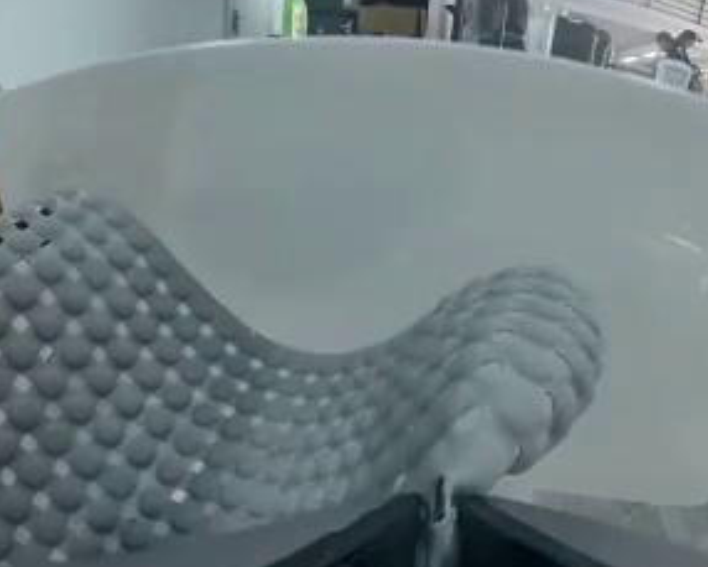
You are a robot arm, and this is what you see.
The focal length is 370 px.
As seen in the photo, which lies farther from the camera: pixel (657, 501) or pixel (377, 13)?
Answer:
pixel (377, 13)
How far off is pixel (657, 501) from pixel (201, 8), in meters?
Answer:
approx. 5.6 m
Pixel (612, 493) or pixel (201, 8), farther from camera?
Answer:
pixel (201, 8)
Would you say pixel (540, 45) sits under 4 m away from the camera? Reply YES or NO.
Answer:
YES
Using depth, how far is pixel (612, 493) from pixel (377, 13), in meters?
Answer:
approx. 3.7 m
